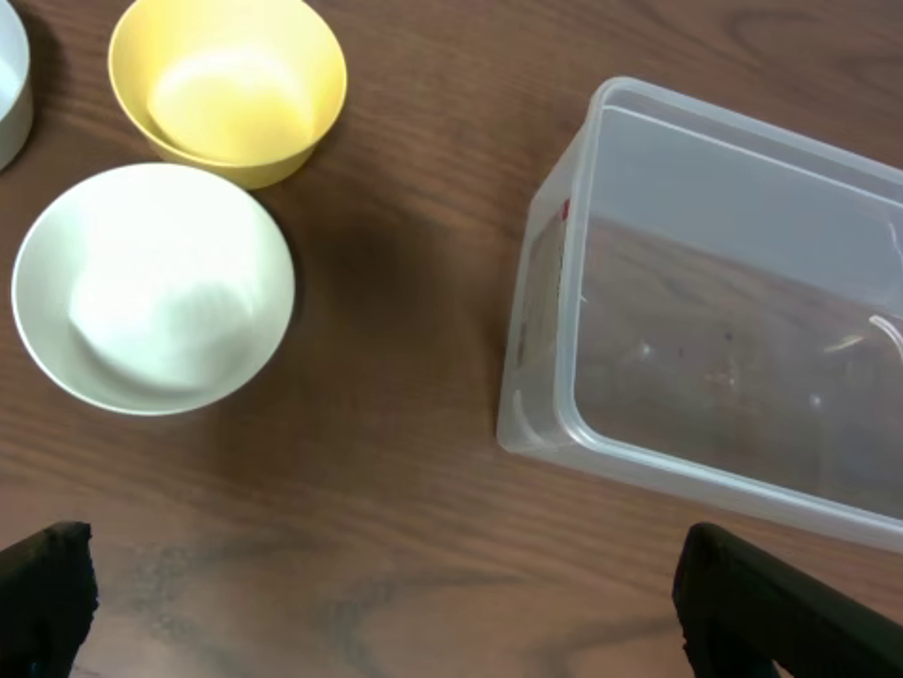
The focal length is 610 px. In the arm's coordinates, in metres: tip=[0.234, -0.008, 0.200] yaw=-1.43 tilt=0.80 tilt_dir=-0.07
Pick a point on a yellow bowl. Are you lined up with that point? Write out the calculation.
Yellow bowl: at (228, 68)
Spot straight below the gripper: (275, 548)
Error right in the image ~ -0.045 m
Error up in the image ~ 0.268 m
Image right, in the arm's axes = (cos(yaw), sin(yaw)) = (cos(-1.43), sin(-1.43)) = (0.140, -0.990)
Image up, in the arm's axes = (-sin(yaw), cos(yaw)) = (0.990, 0.140)
Move = error right * image right + error up * image up = -0.045 * (0.140, -0.990) + 0.268 * (0.990, 0.140) = (0.259, 0.082) m
Target = tip + move = (0.234, -0.008) + (0.259, 0.082) = (0.493, 0.074) m
Distance to move = sqrt(0.259**2 + 0.082**2) = 0.272 m
Lined up (within 0.02 m)? 0.272 >= 0.02, so no
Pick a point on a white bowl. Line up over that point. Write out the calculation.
White bowl: at (153, 270)
Spot straight below the gripper: (275, 548)
Error right in the image ~ -0.071 m
Error up in the image ~ 0.134 m
Image right, in the arm's axes = (cos(yaw), sin(yaw)) = (cos(-1.43), sin(-1.43)) = (0.140, -0.990)
Image up, in the arm's axes = (-sin(yaw), cos(yaw)) = (0.990, 0.140)
Move = error right * image right + error up * image up = -0.071 * (0.140, -0.990) + 0.134 * (0.990, 0.140) = (0.123, 0.089) m
Target = tip + move = (0.234, -0.008) + (0.123, 0.089) = (0.357, 0.081) m
Distance to move = sqrt(0.123**2 + 0.089**2) = 0.152 m
Lined up to begin with (within 0.02 m)? 0.152 >= 0.02, so no
